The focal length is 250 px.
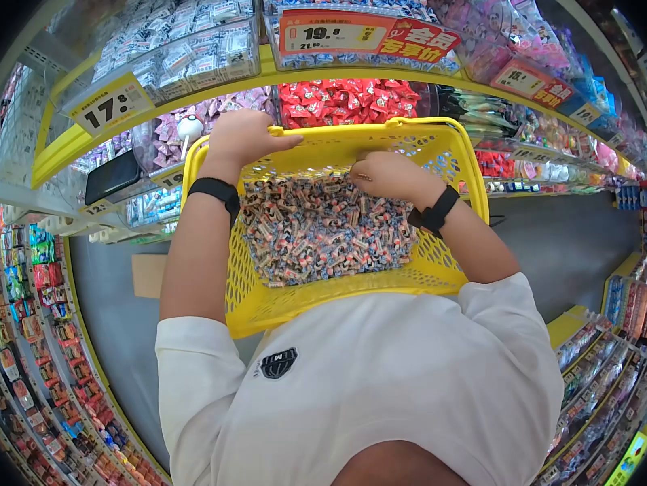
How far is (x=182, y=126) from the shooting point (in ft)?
1.09

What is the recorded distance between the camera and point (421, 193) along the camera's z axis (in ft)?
1.11

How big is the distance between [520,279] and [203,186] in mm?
439

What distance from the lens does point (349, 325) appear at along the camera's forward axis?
0.25 m

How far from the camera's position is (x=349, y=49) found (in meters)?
0.20

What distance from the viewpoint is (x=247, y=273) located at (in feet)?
1.68

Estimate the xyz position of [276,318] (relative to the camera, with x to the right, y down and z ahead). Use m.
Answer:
(-0.069, 0.108, 0.345)

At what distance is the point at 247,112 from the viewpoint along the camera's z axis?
12.06 inches

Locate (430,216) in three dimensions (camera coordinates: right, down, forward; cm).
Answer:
(15.9, -4.0, 34.2)

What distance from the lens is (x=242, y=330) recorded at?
336mm

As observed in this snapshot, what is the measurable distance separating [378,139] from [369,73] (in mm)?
140

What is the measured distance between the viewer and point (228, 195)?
28.7 centimetres

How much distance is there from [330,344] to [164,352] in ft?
0.55

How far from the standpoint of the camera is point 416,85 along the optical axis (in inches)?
14.86

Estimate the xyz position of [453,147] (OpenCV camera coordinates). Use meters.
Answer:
(0.237, -0.177, 0.387)
